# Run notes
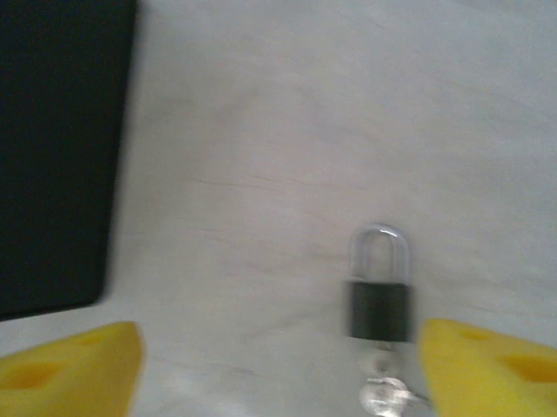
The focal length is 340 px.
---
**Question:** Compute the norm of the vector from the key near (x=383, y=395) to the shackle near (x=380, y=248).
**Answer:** roughly 76 mm

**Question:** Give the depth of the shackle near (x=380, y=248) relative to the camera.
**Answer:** Maybe 185 mm.

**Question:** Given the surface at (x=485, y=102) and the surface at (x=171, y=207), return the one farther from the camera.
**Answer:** The surface at (x=171, y=207) lies farther out.

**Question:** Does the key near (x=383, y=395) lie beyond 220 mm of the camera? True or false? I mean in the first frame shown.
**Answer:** false

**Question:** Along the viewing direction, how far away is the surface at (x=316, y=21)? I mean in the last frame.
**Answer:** Roughly 217 mm.

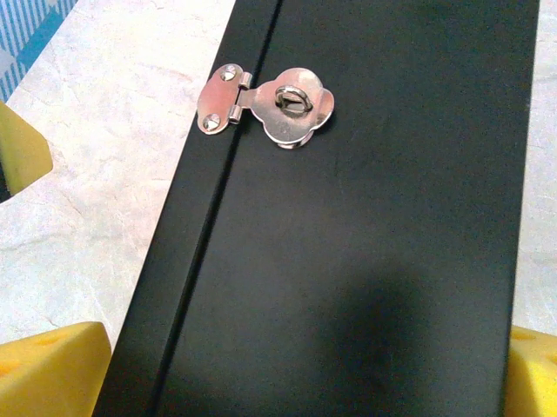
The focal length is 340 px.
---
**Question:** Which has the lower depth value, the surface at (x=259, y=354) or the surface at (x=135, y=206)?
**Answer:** The surface at (x=259, y=354).

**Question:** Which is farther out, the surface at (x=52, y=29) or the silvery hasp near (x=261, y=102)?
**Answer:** I'd go with the surface at (x=52, y=29).

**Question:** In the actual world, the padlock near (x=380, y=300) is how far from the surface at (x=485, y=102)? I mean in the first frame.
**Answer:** It's about 116 mm.

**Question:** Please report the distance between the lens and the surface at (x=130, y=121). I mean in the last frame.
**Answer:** 349 mm from the camera.

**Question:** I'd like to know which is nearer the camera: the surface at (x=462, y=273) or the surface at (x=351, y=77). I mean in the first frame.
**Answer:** That's the surface at (x=462, y=273).

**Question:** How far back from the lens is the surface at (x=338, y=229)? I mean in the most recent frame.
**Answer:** Approximately 81 mm.

